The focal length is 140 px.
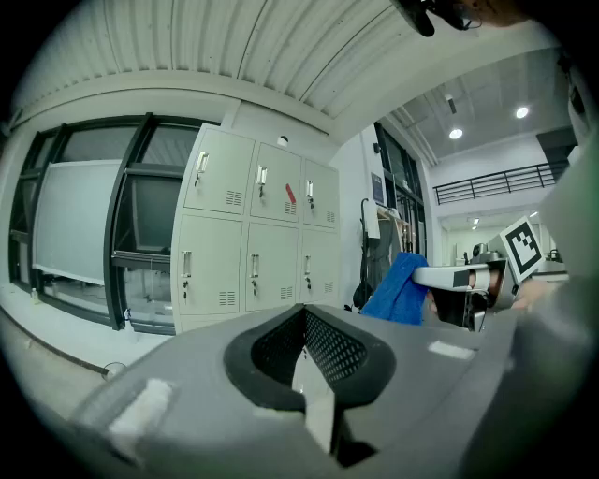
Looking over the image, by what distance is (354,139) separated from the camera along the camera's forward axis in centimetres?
185.1

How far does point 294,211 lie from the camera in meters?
0.747

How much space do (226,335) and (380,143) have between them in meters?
4.370

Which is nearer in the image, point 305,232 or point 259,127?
point 305,232

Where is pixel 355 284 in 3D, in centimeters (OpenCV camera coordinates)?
(63.4, 56.7, 155.2)

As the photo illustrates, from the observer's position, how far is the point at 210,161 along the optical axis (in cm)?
52.9

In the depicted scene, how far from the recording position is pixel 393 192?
111.61 inches

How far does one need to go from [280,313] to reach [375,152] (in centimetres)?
294.3

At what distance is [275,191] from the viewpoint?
2.280 feet

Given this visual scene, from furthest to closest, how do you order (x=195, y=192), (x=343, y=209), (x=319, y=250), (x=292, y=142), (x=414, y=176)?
(x=414, y=176) → (x=343, y=209) → (x=292, y=142) → (x=319, y=250) → (x=195, y=192)

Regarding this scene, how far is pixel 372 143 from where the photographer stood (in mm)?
2144

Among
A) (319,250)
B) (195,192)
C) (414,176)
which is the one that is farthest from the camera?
(414,176)

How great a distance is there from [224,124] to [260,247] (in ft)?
3.806

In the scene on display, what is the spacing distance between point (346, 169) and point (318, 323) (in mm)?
1902

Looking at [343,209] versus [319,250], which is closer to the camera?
[319,250]

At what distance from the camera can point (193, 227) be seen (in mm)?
489

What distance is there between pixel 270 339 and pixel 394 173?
4.339 metres

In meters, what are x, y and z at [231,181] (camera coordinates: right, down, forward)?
(-0.316, -0.250, 0.581)

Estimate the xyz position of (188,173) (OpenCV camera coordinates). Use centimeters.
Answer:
(-48.2, -27.1, 48.0)

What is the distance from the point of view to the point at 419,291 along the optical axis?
0.535ft

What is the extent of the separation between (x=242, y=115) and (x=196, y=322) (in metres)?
1.633

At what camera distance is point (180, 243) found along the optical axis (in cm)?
45.8
